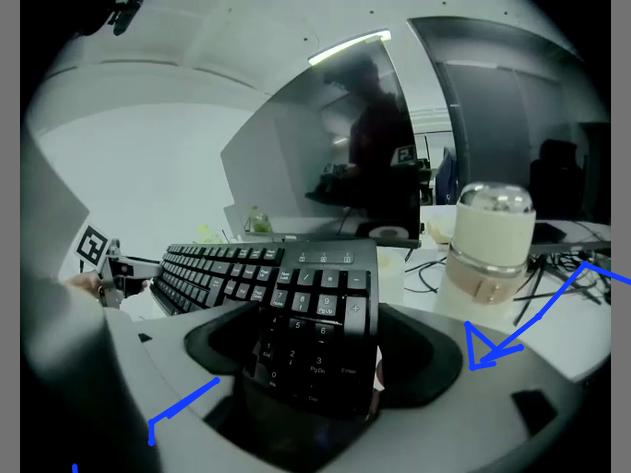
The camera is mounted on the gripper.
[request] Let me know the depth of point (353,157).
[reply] That's 21.1 cm.
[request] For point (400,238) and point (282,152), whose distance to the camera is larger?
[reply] Point (282,152) is the farther one.
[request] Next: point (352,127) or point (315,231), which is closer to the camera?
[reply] That would be point (352,127).
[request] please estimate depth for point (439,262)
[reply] Somewhere near 28.7 cm.
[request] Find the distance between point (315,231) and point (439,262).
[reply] Somewhere around 32.9 cm.
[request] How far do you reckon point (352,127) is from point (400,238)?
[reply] 20.4 cm or so.
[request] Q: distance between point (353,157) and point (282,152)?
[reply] Around 16.7 cm, point to point.
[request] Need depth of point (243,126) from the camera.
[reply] Estimated at 31.4 cm.
